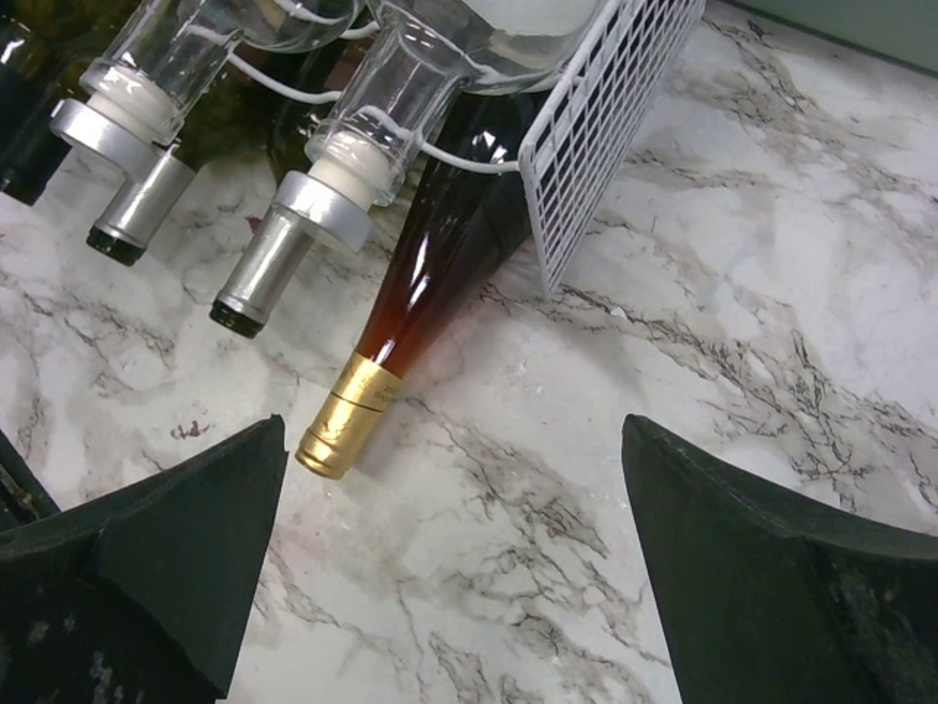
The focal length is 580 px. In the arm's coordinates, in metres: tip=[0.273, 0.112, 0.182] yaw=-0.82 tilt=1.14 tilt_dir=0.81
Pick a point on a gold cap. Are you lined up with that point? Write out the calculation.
Gold cap: at (362, 392)
Spot straight below the gripper: (508, 474)
Offset right in the image: about -0.068 m
Offset up in the image: about 0.039 m
Image right, in the arm's axes = (cos(yaw), sin(yaw)) = (cos(-0.82), sin(-0.82)) = (0.682, -0.731)
Image up, in the arm's axes = (-sin(yaw), cos(yaw)) = (0.731, 0.682)
Move = offset right * image right + offset up * image up = -0.068 * (0.682, -0.731) + 0.039 * (0.731, 0.682) = (-0.018, 0.076) m
Goal = tip + move = (0.273, 0.112) + (-0.018, 0.076) = (0.255, 0.188) m
Length of the move = sqrt((-0.018)^2 + 0.076^2) = 0.078 m
Lined up (within 0.02 m)? 0.078 >= 0.02, so no
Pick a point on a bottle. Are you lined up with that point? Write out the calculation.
Bottle: at (466, 223)
Spot straight below the gripper: (508, 474)
Offset right in the image: about -0.012 m
Offset up in the image: about 0.118 m
Image right, in the arm's axes = (cos(yaw), sin(yaw)) = (cos(-0.82), sin(-0.82)) = (0.682, -0.731)
Image up, in the arm's axes = (-sin(yaw), cos(yaw)) = (0.731, 0.682)
Move = offset right * image right + offset up * image up = -0.012 * (0.682, -0.731) + 0.118 * (0.731, 0.682) = (0.078, 0.089) m
Goal = tip + move = (0.273, 0.112) + (0.078, 0.089) = (0.351, 0.201) m
Length of the move = sqrt(0.078^2 + 0.089^2) = 0.118 m
Lined up (within 0.02 m)? 0.118 >= 0.02, so no
